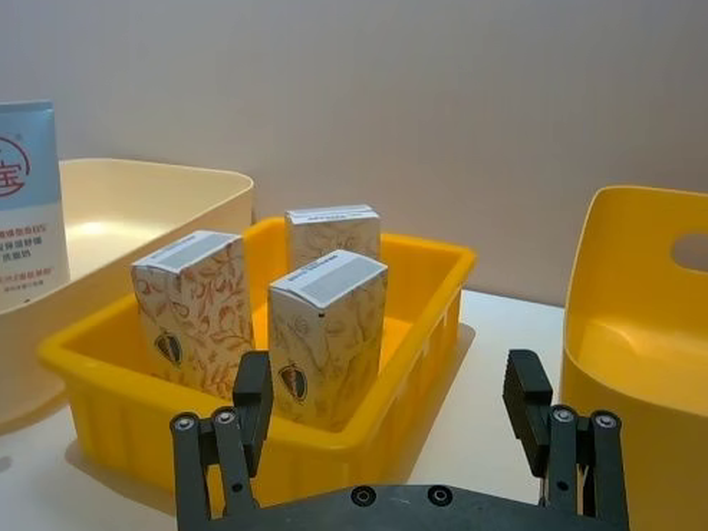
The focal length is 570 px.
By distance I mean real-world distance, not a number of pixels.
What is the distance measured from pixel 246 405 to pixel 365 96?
1.286 feet

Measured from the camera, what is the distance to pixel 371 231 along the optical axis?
389 millimetres

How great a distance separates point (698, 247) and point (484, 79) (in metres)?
0.215

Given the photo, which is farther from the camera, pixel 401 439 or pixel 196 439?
pixel 401 439

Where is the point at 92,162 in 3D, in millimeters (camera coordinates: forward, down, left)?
(630, -116, 294)

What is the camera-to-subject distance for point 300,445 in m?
0.228

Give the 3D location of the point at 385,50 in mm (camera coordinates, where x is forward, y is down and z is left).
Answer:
(478, -183, -27)

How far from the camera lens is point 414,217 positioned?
525 millimetres

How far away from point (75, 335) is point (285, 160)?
1.000 ft

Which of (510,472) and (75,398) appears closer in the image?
(75,398)

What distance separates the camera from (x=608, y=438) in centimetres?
14.1

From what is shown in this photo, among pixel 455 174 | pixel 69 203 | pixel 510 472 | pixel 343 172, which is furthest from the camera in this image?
pixel 69 203

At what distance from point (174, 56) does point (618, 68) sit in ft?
1.344

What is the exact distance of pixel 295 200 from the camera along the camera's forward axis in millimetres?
571

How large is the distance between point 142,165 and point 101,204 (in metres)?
0.074

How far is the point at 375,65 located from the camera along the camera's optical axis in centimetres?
48.5

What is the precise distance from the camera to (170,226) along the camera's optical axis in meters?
0.621

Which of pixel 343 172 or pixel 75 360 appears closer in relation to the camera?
pixel 75 360

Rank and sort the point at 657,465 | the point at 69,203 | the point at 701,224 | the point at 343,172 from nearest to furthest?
the point at 657,465 < the point at 701,224 < the point at 343,172 < the point at 69,203

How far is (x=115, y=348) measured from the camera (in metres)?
0.326

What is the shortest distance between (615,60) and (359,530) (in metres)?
0.414

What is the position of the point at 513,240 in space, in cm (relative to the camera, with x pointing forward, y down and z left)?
(49.7, -2.2, -14.0)

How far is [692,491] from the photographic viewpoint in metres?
0.185
